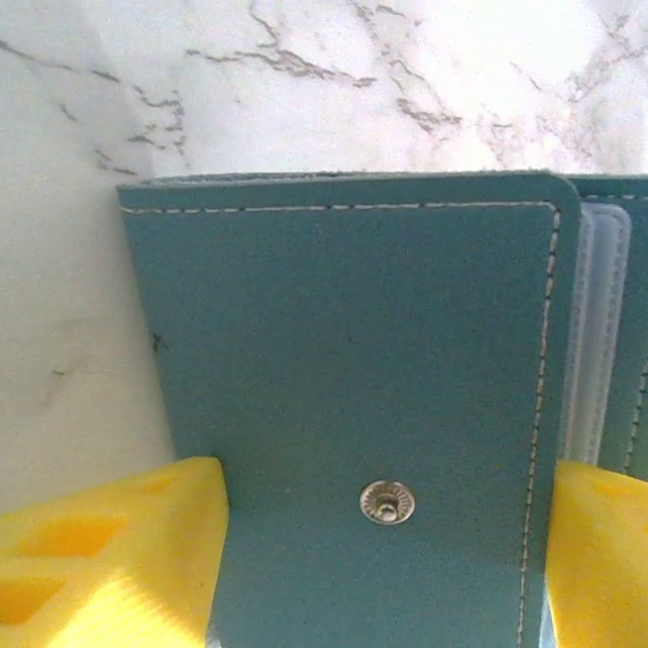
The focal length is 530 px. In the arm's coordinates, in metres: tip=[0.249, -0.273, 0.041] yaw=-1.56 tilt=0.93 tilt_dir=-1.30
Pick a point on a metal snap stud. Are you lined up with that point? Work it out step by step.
Metal snap stud: at (386, 502)
Spot straight below the gripper: (378, 486)
Error right in the image ≈ -0.005 m
Error up in the image ≈ 0.002 m
Image right, in the arm's axes = (cos(yaw), sin(yaw)) = (cos(-1.56), sin(-1.56)) = (0.011, -1.000)
Image up, in the arm's axes = (-sin(yaw), cos(yaw)) = (1.000, 0.011)
Move = error right * image right + error up * image up = -0.005 * (0.011, -1.000) + 0.002 * (1.000, 0.011) = (0.002, 0.005) m
Target = tip + move = (0.249, -0.273) + (0.002, 0.005) = (0.251, -0.268) m
Length of the move = sqrt(0.002^2 + 0.005^2) = 0.005 m
Lined up (within 0.02 m)? 0.005 < 0.02, so yes
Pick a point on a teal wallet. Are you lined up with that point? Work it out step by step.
Teal wallet: at (375, 392)
Spot straight below the gripper: (378, 486)
Error right in the image ≈ -0.008 m
Error up in the image ≈ 0.023 m
Image right, in the arm's axes = (cos(yaw), sin(yaw)) = (cos(-1.56), sin(-1.56)) = (0.011, -1.000)
Image up, in the arm's axes = (-sin(yaw), cos(yaw)) = (1.000, 0.011)
Move = error right * image right + error up * image up = -0.008 * (0.011, -1.000) + 0.023 * (1.000, 0.011) = (0.023, 0.008) m
Target = tip + move = (0.249, -0.273) + (0.023, 0.008) = (0.272, -0.265) m
Length of the move = sqrt(0.023^2 + 0.008^2) = 0.024 m
Lined up (within 0.02 m)? 0.024 >= 0.02, so no
